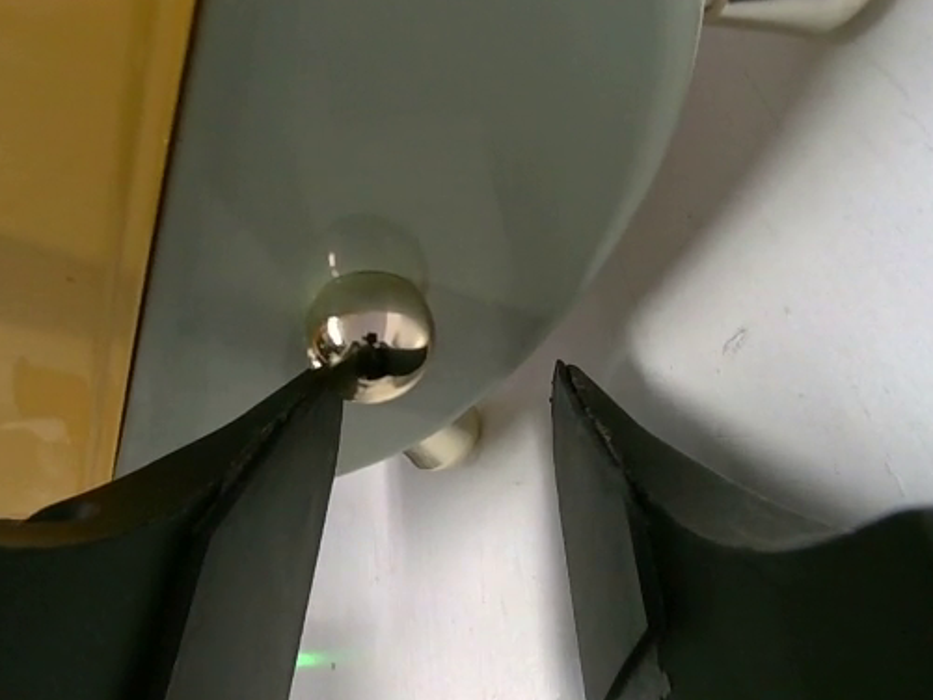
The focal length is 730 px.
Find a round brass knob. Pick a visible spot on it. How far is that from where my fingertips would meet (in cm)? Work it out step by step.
Where the fingertips would meet: pixel (446, 381), depth ≈ 14.9 cm
Round brass knob: pixel (371, 324), depth ≈ 12.0 cm
Ahead = object depth − fingertip depth = 12.0 − 14.9 = -2.9 cm
Right of the fingertips ≈ -1.1 cm
Down from the fingertips ≈ -1.2 cm
Total distance = √(ahead² + right² + down²) = √((-2.9)² + (-1.1)² + (-1.2)²) = 3.3 cm
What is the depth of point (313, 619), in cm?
34.8
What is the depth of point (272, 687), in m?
0.101
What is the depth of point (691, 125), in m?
0.148
